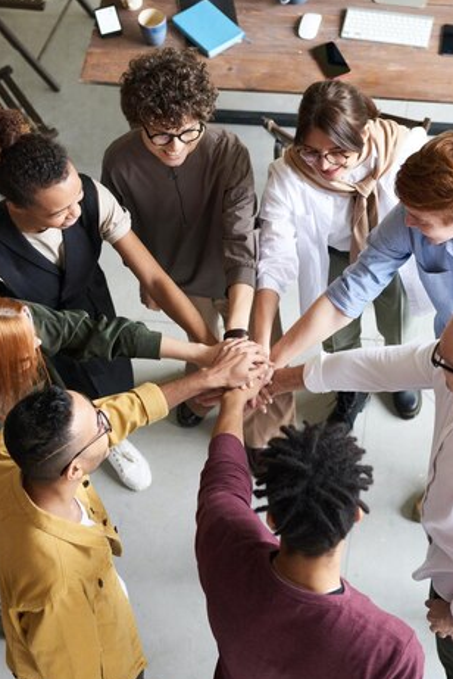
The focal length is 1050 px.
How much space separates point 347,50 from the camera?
385 centimetres

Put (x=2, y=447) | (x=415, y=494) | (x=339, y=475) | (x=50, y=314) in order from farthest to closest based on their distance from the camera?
(x=415, y=494), (x=50, y=314), (x=2, y=447), (x=339, y=475)

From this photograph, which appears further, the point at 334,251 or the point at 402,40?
the point at 402,40

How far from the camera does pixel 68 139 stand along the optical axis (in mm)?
4722

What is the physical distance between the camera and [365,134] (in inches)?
110

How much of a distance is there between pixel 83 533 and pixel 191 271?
1305 mm

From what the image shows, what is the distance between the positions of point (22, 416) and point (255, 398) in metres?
0.94

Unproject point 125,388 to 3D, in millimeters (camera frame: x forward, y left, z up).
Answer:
(3392, 325, -157)

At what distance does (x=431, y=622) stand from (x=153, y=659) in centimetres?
108

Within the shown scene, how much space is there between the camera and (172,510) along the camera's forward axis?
11.6ft

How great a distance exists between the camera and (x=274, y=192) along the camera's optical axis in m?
2.98

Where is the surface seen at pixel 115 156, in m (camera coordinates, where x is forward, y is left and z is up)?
(2.99, 0.31, 0.51)

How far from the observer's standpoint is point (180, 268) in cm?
329

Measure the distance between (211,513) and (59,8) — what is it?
3895 mm

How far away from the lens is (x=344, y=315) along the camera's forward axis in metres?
2.90

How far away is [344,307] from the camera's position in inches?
113

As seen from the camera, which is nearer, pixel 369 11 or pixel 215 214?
pixel 215 214

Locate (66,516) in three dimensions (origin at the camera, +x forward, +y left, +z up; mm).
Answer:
(2166, 330, -365)

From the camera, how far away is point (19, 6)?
454 centimetres

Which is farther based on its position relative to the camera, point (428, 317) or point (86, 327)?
point (428, 317)

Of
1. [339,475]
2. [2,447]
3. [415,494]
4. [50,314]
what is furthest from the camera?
[415,494]

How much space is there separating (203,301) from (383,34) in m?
1.25

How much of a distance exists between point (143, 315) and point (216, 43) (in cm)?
105
